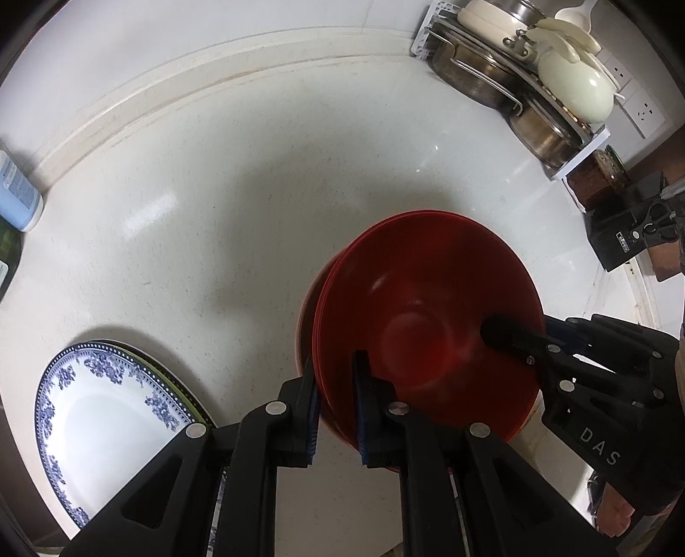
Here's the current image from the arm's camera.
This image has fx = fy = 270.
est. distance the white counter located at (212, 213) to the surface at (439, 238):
18 cm
